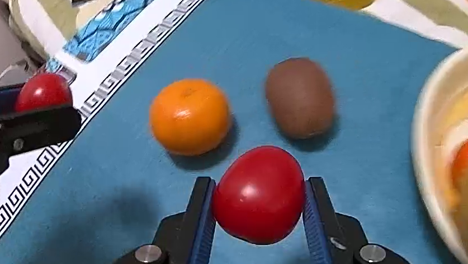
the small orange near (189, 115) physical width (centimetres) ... 5.8
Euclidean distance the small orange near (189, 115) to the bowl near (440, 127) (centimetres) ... 17.5
